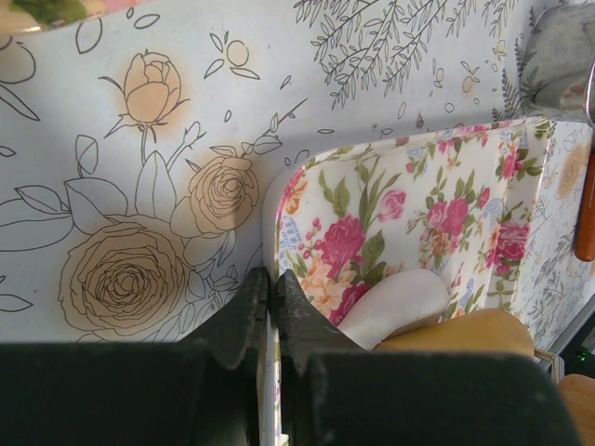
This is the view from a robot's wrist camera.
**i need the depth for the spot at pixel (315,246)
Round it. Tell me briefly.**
16 centimeters, roughly.

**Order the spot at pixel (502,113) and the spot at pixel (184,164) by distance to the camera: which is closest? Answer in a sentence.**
The spot at pixel (184,164) is closest.

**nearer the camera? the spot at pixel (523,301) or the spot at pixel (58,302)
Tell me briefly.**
Going with the spot at pixel (58,302).

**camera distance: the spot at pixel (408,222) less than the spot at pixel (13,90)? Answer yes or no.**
No

